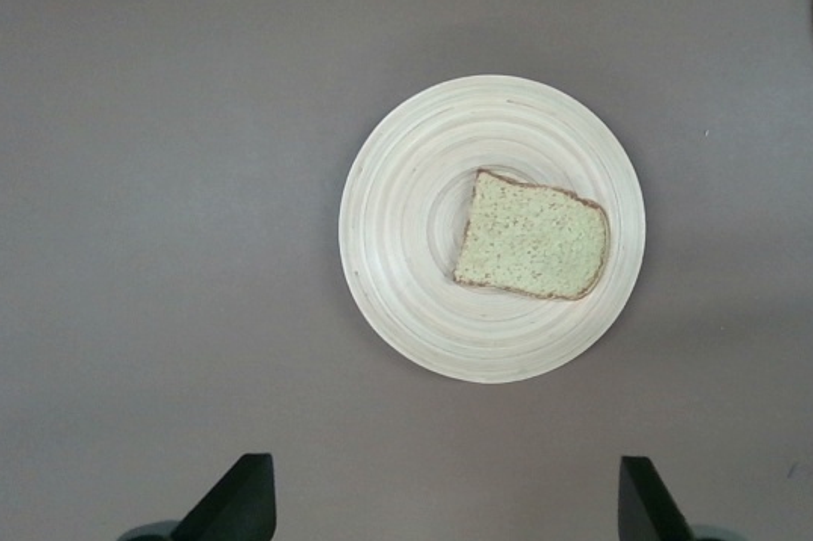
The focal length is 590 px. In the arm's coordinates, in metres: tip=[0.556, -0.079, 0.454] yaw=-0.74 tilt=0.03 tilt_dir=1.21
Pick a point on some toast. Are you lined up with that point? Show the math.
Toast: at (531, 234)
Spot straight below the gripper: (480, 305)
Error right in the image ≈ 0.053 m
Error up in the image ≈ 0.071 m
Image right, in the arm's axes = (cos(yaw), sin(yaw)) = (cos(-0.74), sin(-0.74)) = (0.738, -0.674)
Image up, in the arm's axes = (-sin(yaw), cos(yaw)) = (0.674, 0.738)
Move = error right * image right + error up * image up = 0.053 * (0.738, -0.674) + 0.071 * (0.674, 0.738) = (0.087, 0.017) m
New position = tip + move = (0.556, -0.079) + (0.087, 0.017) = (0.643, -0.062) m
Distance to move = sqrt(0.087^2 + 0.017^2) = 0.089 m
Lined up (within 0.02 m)? 0.089 >= 0.02, so no
